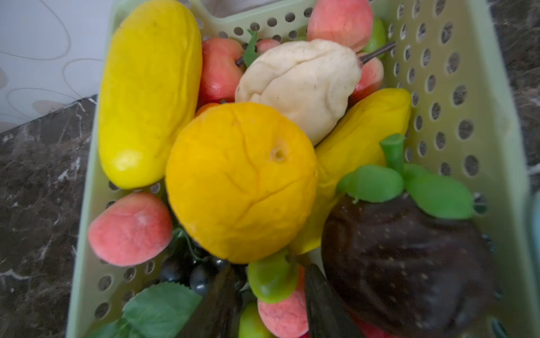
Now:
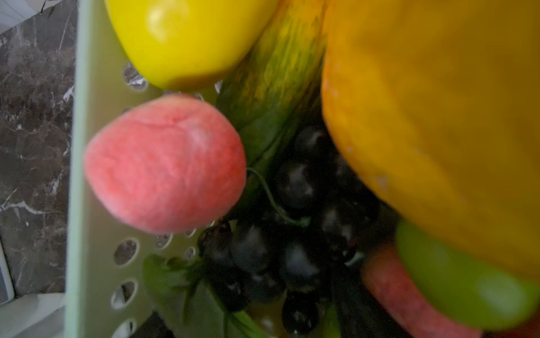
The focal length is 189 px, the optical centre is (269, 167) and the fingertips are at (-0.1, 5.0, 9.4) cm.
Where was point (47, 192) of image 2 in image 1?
[35, 258]
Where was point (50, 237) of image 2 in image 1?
[34, 299]
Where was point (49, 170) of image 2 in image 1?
[39, 238]
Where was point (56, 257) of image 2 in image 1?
[37, 317]
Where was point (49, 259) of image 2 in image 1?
[30, 321]
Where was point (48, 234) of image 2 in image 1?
[32, 297]
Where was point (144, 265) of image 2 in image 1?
[115, 292]
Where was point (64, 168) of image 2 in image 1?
[54, 235]
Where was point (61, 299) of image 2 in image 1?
out of view
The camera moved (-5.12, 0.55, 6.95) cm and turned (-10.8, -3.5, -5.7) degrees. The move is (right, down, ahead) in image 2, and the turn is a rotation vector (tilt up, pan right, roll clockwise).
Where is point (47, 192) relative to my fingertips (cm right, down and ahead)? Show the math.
In image 1: (35, 258)
Lens distortion: small
Corrected for the turn = (35, 258) rotated by (10.8, 3.5, 5.7) degrees = (68, 193)
Parallax in x = 68 - 47 = 21 px
Pixels from centre = 68 - 269 = -201 px
Depth = (focal length * move right - pixels from centre * move ahead) / parallax = (189 * (-5.12) - (-201) * 6.95) / 21 = (-967.68 - (-1396.95)) / 21 = 429.27 / 21 = 20.4 cm
Right of the camera ≈ -24.2 cm
Down from the camera ≈ 2.6 cm
Offset = (right, down, depth) - fingertips = (-24.2, 2.6, 20.4) - (-0.1, 5.0, 9.4) = (-24.1, -2.4, 11.0) cm
Between the fingers? no
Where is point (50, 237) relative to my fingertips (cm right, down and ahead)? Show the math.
In image 1: (34, 299)
Lens distortion: small
Corrected for the turn = (34, 299) rotated by (10.8, 3.5, 5.7) degrees = (71, 226)
Parallax in x = 71 - 50 = 21 px
Pixels from centre = 71 - 269 = -198 px
Depth = (focal length * move right - pixels from centre * move ahead) / parallax = (189 * (-5.12) - (-198) * 6.95) / 21 = (-967.68 - (-1376.1)) / 21 = 408.42 / 21 = 19.4 cm
Right of the camera ≈ -22.7 cm
Down from the camera ≈ 6.7 cm
Offset = (right, down, depth) - fingertips = (-22.7, 6.7, 19.4) - (-0.1, 5.0, 9.4) = (-22.6, 1.7, 10.0) cm
Between the fingers? no
